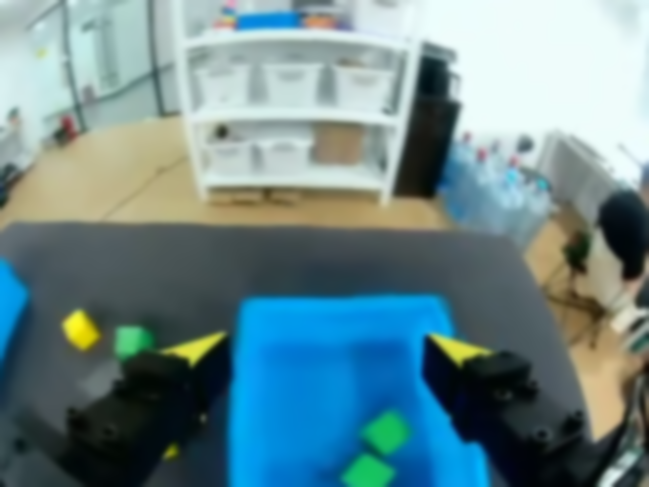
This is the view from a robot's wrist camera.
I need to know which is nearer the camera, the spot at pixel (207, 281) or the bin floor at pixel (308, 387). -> It's the bin floor at pixel (308, 387).
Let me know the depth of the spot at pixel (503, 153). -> 1541 millimetres.
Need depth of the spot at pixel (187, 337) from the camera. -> It's about 257 millimetres away.
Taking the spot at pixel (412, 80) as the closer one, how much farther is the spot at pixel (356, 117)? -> The spot at pixel (356, 117) is 168 millimetres farther back.
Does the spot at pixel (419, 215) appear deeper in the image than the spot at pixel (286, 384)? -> yes
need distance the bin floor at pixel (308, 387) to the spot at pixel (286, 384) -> approx 21 millimetres
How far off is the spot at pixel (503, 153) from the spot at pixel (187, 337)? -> 2028 millimetres or so.
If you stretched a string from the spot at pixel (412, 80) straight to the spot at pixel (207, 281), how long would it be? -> Around 1269 millimetres, point to point.
